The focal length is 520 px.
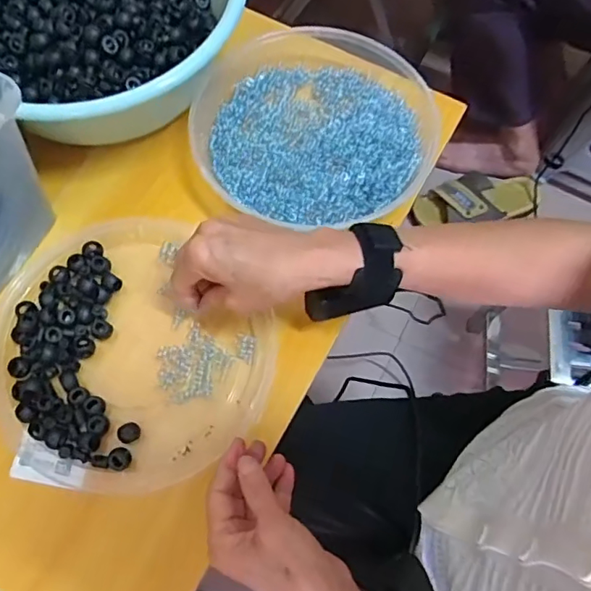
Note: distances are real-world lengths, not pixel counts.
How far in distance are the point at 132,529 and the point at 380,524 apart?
8.15 inches

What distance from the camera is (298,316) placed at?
0.458 meters

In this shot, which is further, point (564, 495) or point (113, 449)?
point (113, 449)

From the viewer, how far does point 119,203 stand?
0.492 m

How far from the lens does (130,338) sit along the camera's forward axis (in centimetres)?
44.6

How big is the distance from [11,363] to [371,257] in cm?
30.4

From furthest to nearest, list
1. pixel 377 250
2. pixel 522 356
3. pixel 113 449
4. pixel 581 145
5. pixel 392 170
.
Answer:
pixel 581 145
pixel 522 356
pixel 392 170
pixel 113 449
pixel 377 250

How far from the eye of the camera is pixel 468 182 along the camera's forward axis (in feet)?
3.541

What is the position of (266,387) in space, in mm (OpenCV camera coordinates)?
(-25, 79, 434)

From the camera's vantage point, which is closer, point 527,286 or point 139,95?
point 527,286

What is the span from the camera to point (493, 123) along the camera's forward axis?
1008 millimetres

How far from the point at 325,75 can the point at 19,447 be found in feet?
1.507

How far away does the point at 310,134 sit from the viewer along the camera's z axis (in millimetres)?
520

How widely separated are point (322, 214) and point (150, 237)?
0.160 meters

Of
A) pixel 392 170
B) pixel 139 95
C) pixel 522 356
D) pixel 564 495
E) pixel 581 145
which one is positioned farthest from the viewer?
pixel 581 145

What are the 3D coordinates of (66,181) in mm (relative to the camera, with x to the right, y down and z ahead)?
(-217, -107, 496)

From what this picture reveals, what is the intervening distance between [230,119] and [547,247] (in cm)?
32.0

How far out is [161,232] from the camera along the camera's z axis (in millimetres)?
482

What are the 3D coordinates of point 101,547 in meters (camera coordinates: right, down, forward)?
(-0.148, 0.192, 0.374)

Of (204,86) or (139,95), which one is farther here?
(204,86)

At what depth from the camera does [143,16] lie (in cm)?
50.8

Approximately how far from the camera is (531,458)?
1.158ft

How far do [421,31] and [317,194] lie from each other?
80.7 cm
